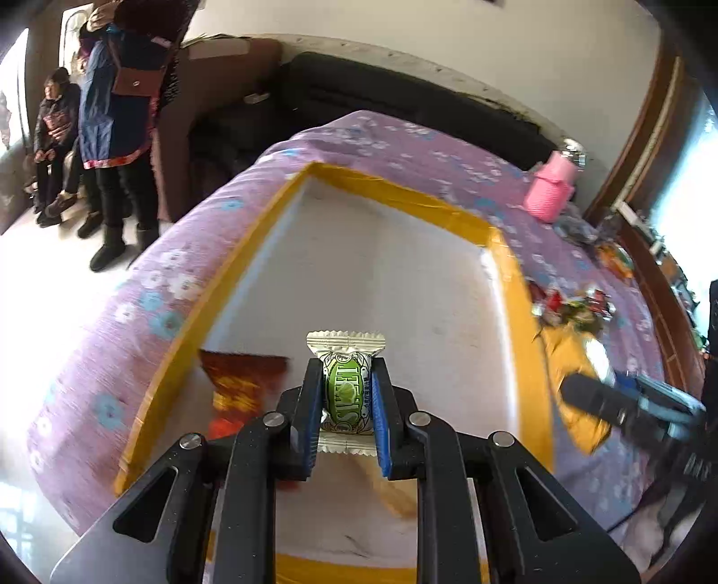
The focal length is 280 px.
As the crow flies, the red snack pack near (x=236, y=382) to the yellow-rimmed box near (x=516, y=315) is 228 millimetres.
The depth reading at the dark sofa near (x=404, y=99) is 1200 millimetres.
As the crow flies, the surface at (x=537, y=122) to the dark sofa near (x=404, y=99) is 882 millimetres.
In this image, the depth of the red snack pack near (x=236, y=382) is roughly 123 millimetres.
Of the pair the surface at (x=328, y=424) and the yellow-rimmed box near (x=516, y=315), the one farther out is the yellow-rimmed box near (x=516, y=315).
